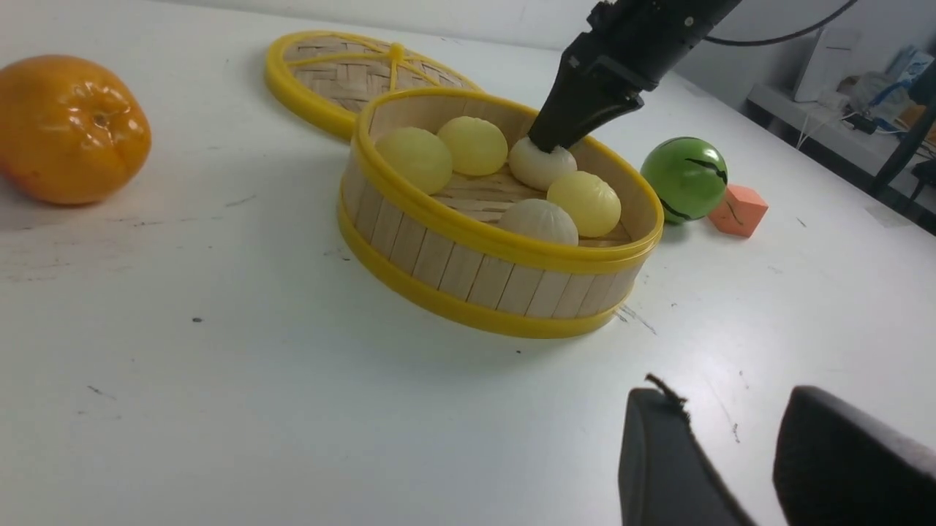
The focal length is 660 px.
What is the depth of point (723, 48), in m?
1.222
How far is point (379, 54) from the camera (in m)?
0.620
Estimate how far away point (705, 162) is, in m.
0.563
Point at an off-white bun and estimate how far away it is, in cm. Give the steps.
Location: (537, 166)
Edge pixels: (508, 155), (566, 173)
Span in pixels = sqrt((566 - 508)^2 + (173 - 155)^2) = 61 px
Physical span ≈ 4.6 cm
Depth = focal length * physical span / span in pixels = 660 * 4.6 / 61 = 49.8 cm
